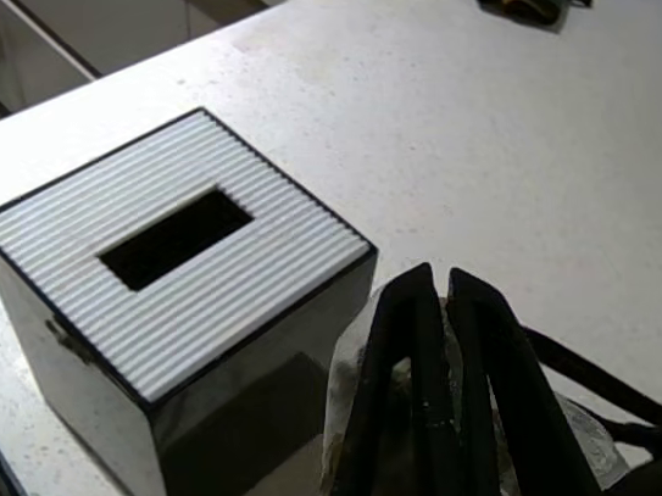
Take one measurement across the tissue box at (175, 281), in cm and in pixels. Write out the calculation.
Physical size ≈ 19.1 cm
Opposite edges: (84, 167), (305, 442)
Size in pixels = √((305 − 84)² + (442 − 167)²) = 353 px
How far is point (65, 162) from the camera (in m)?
0.585
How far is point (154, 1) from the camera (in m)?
1.117
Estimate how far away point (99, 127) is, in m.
0.612
